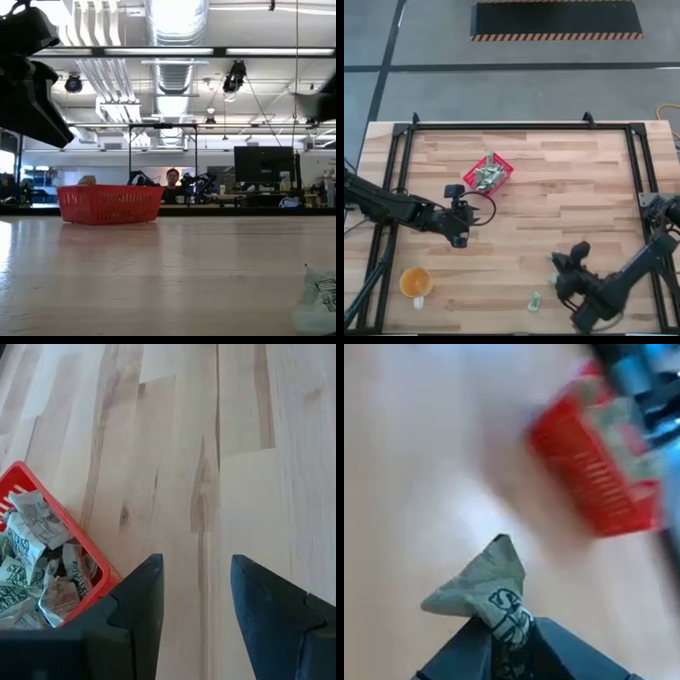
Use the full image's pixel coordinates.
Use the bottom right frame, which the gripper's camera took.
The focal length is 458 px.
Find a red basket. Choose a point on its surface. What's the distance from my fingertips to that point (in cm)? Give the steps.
Where the fingertips would meet: pixel (521, 642), depth ~ 10.9 cm
Red basket: pixel (601, 448), depth ~ 37.4 cm
Forward = object depth - fingertip depth = 37.4 - 10.9 = 26.5 cm
Right of the fingertips ~ 9.1 cm
Down from the fingertips ~ -11.4 cm
Straight-line distance = sqrt(forward**2 + right**2 + down**2) = sqrt(26.5**2 + 9.1**2 + (-11.4)**2) = 30.2 cm
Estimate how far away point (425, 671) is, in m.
0.078
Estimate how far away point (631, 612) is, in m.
0.427
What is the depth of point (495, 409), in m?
0.385
